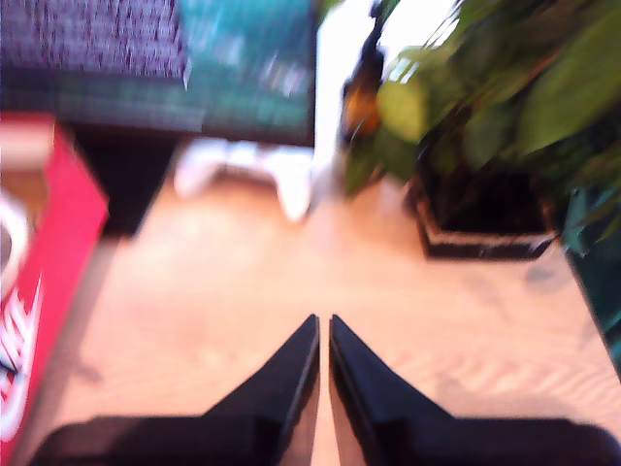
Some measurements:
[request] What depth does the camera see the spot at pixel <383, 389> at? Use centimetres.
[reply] about 8.7 cm
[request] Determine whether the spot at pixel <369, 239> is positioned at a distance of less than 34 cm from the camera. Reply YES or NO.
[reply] NO
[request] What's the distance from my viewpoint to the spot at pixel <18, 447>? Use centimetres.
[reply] about 34.0 cm
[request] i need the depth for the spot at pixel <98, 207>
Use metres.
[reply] about 0.452 m
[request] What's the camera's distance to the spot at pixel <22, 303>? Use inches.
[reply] about 13.4 in
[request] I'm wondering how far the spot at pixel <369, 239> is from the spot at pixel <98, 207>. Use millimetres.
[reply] about 281 mm
